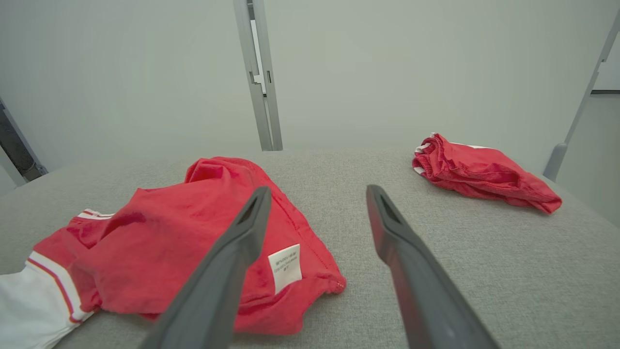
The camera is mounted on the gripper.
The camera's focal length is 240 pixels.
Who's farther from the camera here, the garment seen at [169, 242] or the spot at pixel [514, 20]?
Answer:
The spot at pixel [514, 20].
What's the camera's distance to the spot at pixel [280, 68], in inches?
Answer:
28.7 in.
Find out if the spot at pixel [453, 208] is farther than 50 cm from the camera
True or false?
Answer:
False.
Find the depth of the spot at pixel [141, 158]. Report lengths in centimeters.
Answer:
54.3 cm.
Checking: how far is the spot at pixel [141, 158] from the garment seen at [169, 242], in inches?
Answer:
17.6 in.
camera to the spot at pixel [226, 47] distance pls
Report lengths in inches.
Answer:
28.0 in.
